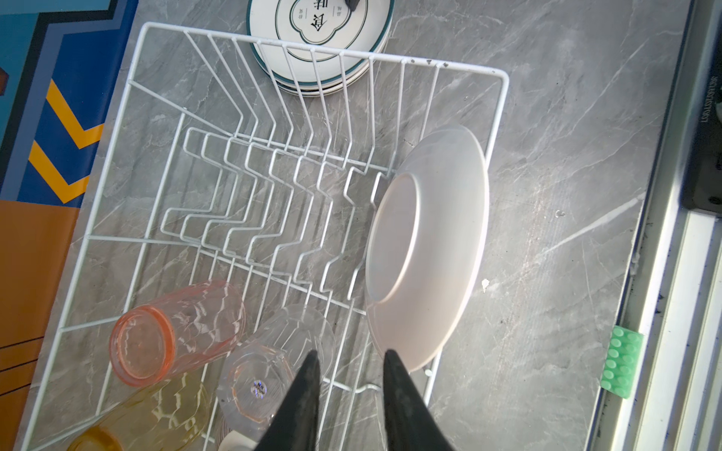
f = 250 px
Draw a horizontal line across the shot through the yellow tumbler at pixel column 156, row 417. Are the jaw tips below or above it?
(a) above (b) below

(a)

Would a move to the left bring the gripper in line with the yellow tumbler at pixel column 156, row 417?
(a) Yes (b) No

(a)

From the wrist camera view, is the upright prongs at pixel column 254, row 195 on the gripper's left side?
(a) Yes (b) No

(a)

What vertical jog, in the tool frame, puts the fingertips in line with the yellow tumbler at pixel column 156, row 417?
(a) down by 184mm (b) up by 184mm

(a)

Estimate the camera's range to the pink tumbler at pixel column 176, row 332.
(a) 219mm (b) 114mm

(a)

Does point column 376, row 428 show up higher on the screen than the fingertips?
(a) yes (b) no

(b)

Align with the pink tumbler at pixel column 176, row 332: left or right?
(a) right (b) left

(b)

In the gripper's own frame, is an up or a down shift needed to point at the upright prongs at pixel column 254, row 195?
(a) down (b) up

(a)

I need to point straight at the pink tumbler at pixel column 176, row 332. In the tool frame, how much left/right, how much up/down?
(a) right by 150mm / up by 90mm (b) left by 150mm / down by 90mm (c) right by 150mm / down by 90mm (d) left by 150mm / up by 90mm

(b)

